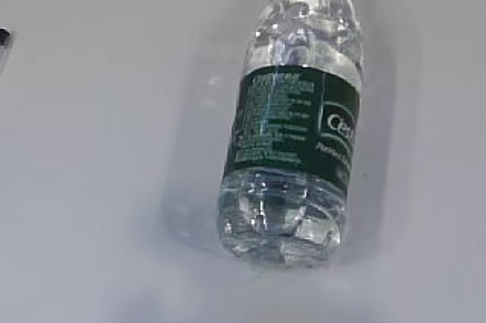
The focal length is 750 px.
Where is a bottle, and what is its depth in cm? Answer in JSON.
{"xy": [291, 147], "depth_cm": 33.5}
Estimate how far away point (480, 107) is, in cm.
38.4
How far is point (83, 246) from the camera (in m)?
0.41
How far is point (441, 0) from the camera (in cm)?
40.9
